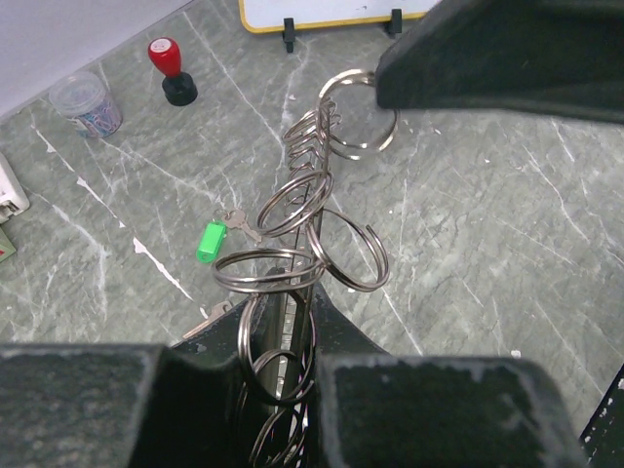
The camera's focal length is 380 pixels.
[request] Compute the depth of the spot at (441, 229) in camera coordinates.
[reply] It's about 0.402 m away.
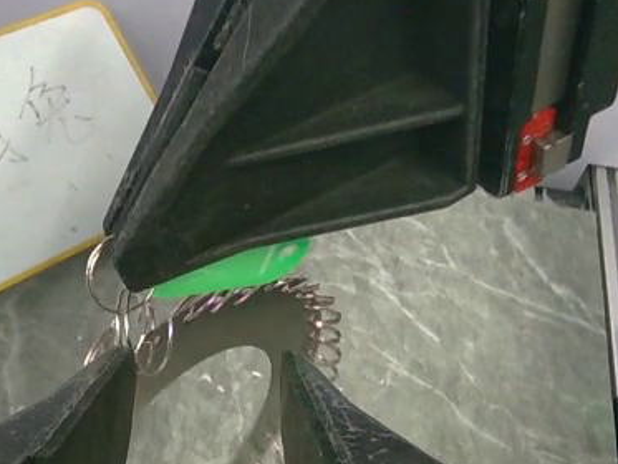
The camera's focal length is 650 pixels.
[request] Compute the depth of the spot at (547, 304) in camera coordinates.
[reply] It's about 0.593 m away.
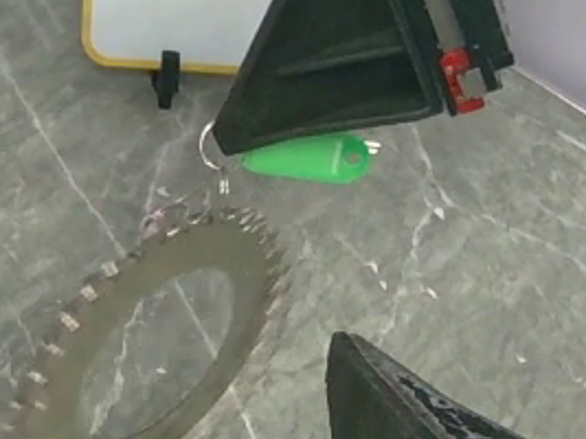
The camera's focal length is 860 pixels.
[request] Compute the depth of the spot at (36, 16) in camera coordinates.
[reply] It's about 0.677 m away.
